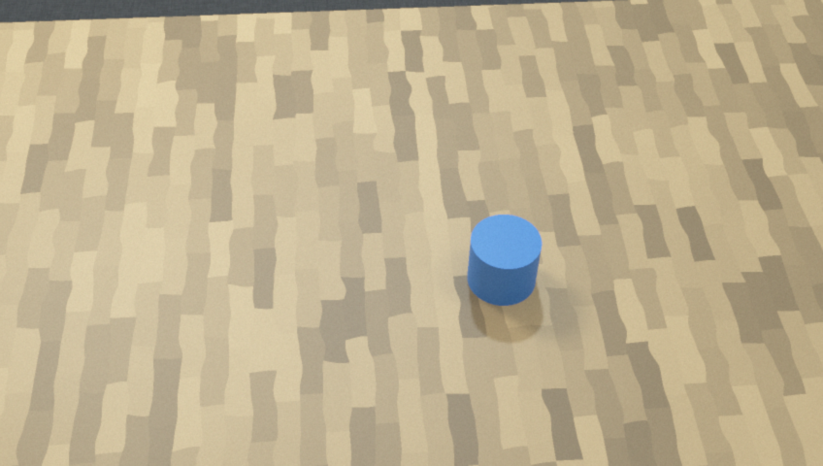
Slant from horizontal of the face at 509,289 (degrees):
90
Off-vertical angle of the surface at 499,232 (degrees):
90
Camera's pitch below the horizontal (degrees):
49
